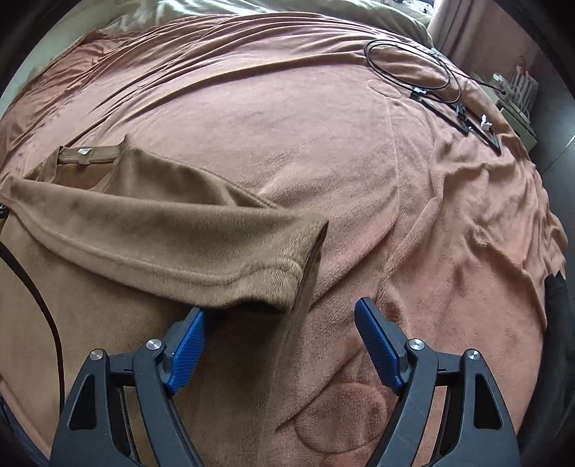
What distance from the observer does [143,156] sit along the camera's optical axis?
17.4cm

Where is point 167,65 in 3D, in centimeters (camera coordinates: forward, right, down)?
(29.6, -23.0, -34.5)

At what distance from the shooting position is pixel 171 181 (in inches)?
6.86

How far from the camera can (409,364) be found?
0.220 ft

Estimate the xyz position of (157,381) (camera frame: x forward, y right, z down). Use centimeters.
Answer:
(5.6, -4.2, 4.6)

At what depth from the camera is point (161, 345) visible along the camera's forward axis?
0.245 feet

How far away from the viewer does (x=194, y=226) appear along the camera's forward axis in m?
0.136

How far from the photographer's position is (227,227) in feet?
0.440

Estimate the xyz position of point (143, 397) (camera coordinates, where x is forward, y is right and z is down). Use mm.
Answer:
(48, -44, 48)

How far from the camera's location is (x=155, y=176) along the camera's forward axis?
0.175 meters

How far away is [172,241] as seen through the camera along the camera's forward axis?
0.135m

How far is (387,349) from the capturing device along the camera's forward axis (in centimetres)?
7.6
